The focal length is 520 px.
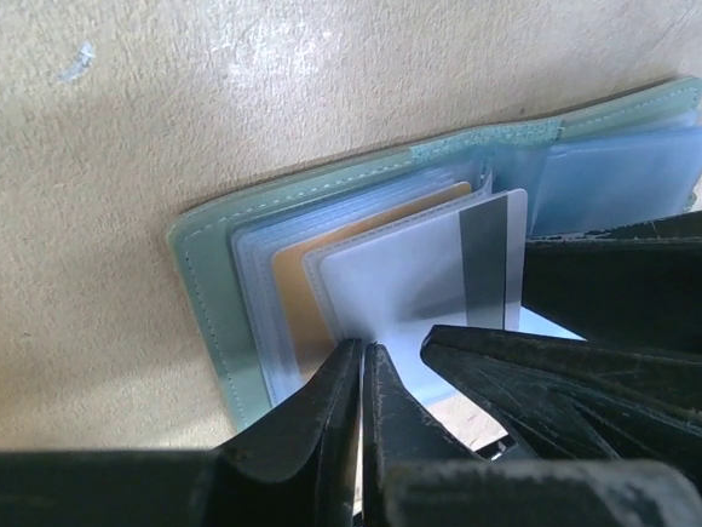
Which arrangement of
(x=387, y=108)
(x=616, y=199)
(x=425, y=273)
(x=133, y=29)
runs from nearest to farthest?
(x=133, y=29), (x=387, y=108), (x=425, y=273), (x=616, y=199)

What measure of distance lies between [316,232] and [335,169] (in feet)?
0.050

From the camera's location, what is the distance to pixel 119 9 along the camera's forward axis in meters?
0.084

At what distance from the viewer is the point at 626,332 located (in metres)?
0.144

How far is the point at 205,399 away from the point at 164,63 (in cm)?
9.6

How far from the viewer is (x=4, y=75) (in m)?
0.084

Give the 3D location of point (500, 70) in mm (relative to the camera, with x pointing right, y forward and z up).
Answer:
(36, 123, 46)

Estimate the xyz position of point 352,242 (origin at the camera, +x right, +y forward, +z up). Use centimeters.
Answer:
(0.1, 12.7, 0.5)

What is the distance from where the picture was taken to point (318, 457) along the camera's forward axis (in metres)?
0.071

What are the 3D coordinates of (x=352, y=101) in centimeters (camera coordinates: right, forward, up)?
(0.1, 11.2, 3.5)

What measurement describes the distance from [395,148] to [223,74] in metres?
0.044

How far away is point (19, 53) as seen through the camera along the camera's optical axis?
0.272ft

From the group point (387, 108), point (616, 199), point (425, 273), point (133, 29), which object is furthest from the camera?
point (616, 199)

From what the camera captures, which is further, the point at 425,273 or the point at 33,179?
the point at 425,273

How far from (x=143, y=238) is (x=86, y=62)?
3.7cm

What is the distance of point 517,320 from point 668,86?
0.277ft

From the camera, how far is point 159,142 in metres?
0.100

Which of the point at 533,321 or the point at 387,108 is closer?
the point at 387,108

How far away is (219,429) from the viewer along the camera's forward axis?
0.165 m

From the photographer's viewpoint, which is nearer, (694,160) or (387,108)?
(387,108)

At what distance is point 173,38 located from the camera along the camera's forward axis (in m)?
0.090

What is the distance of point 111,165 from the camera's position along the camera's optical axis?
9.9 centimetres
